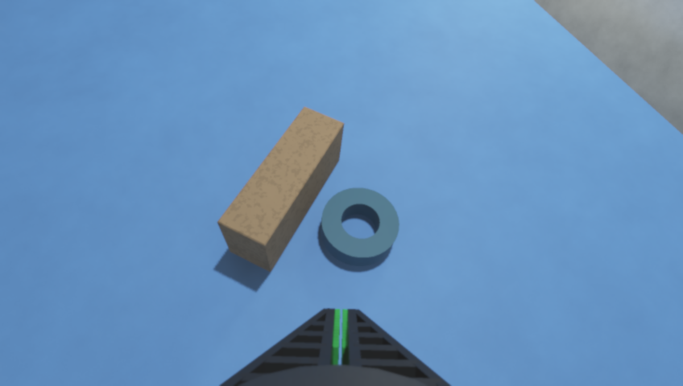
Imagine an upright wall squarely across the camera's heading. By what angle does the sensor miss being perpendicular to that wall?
32°
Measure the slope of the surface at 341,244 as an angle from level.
0°
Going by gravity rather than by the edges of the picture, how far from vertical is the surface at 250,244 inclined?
0°
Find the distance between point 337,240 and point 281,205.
2.2 inches
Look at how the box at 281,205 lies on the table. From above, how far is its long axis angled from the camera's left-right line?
64°
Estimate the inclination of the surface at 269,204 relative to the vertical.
90°
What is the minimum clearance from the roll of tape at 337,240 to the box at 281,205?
0.6 inches
